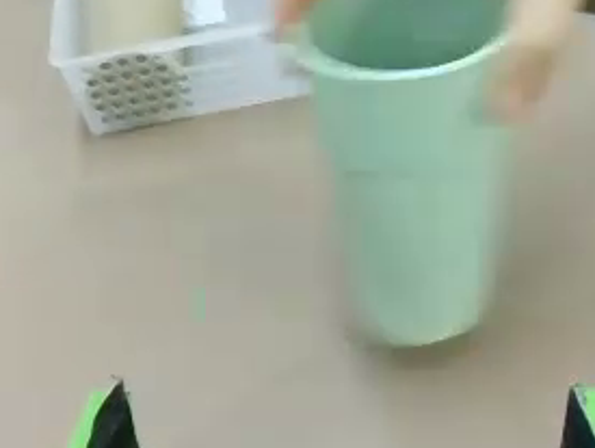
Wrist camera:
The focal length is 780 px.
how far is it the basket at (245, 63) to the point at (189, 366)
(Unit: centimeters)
21.1 cm

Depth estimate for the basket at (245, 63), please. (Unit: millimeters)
514 mm

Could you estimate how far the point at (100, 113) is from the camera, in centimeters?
52.7 cm

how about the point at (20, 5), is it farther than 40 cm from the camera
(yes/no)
yes

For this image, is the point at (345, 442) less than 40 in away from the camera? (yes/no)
yes

